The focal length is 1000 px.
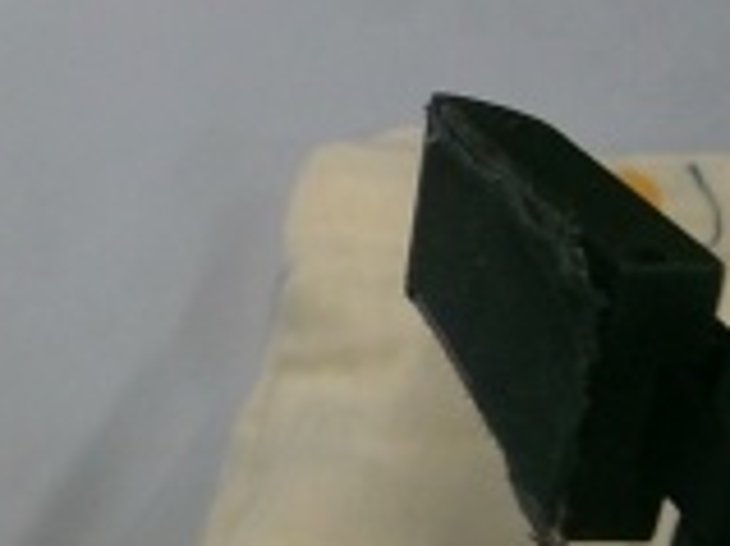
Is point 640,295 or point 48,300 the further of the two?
point 48,300

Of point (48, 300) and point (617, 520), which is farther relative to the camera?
point (48, 300)

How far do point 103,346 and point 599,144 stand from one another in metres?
0.10

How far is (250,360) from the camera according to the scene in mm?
164

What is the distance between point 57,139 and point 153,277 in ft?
0.12

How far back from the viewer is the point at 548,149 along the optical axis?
0.10 m

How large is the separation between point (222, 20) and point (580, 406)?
14.0 centimetres

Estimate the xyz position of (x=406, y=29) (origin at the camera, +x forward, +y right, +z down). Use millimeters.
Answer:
(210, 8, -50)

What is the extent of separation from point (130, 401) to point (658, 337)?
3.70 inches

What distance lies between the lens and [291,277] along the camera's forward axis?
0.17 meters

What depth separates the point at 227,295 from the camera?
170 mm

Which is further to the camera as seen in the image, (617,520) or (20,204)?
(20,204)

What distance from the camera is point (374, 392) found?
0.16 meters

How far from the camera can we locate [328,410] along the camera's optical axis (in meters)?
0.16

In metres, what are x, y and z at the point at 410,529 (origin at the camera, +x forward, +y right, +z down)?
(0.151, 0.006, 0.037)

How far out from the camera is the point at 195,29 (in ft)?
0.66

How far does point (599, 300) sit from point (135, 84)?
12.9 cm

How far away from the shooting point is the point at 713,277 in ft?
0.27

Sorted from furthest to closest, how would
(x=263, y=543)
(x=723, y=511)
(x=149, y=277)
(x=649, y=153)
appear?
(x=649, y=153), (x=149, y=277), (x=263, y=543), (x=723, y=511)

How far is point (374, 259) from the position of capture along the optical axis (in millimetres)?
174

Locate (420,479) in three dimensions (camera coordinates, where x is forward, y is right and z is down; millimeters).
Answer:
(155, 7, 30)

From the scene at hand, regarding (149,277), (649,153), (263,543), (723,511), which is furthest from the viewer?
(649,153)
